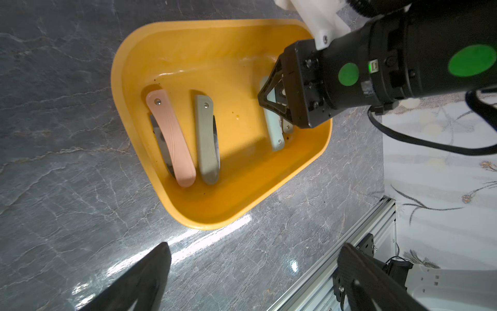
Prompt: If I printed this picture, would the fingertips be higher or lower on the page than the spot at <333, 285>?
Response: In the picture, the fingertips appear higher than the spot at <333, 285>.

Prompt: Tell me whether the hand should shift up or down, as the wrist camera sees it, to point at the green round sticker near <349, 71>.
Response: Up, toward the green round sticker near <349, 71>.

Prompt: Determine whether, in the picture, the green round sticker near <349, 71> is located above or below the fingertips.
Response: In the picture, the green round sticker near <349, 71> is above the fingertips.

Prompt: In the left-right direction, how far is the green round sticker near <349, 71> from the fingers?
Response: 7.3 centimeters to the right to line up with the green round sticker near <349, 71>.

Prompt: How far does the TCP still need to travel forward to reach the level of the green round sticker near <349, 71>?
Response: Approximately 7.9 centimeters.

